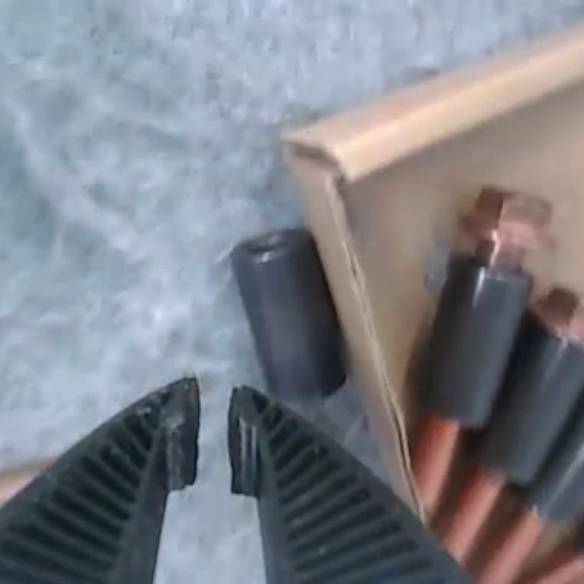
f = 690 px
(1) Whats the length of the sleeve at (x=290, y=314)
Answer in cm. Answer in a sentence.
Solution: Judging from the image, the sleeve at (x=290, y=314) is about 4cm long.
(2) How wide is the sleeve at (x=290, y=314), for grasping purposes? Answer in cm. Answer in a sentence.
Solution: The real-world width of the sleeve at (x=290, y=314) is close to 2cm.
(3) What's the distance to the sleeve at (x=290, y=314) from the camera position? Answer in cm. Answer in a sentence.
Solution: Along the camera's viewing axis, the sleeve at (x=290, y=314) is 14cm out.
